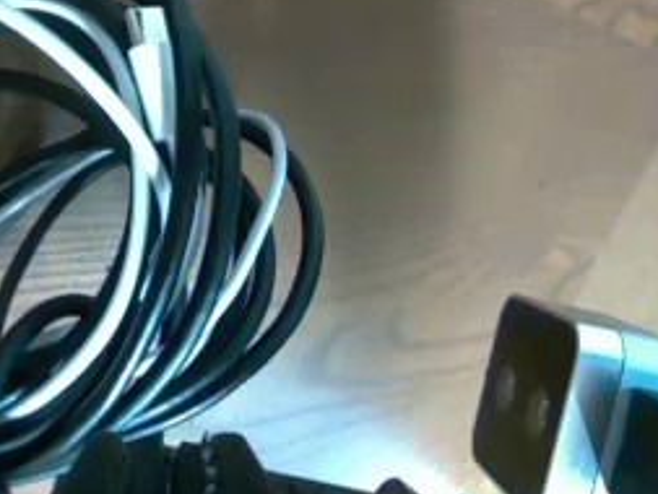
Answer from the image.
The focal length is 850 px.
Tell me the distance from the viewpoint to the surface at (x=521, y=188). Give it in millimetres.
560mm
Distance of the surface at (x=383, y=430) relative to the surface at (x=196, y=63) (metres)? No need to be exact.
0.46m
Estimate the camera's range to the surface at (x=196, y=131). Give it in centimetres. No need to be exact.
16cm
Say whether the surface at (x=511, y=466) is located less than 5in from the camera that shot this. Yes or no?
No
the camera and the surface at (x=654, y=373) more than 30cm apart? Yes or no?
No
